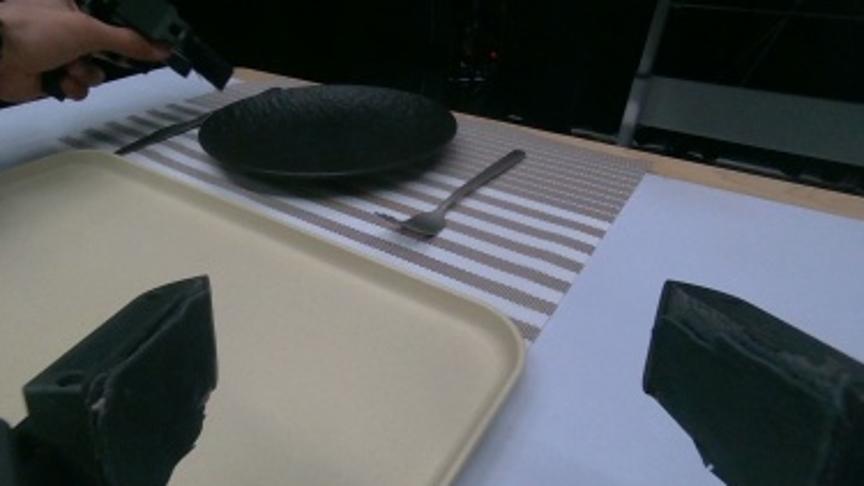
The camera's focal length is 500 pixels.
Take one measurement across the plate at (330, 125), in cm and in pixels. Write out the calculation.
Physical size: about 20.2 cm
Edge pixels: (199, 133), (455, 133)
Apparent size = 455 - 199 = 256 px
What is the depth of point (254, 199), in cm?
35.1
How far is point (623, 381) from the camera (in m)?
0.22
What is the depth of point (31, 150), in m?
0.42
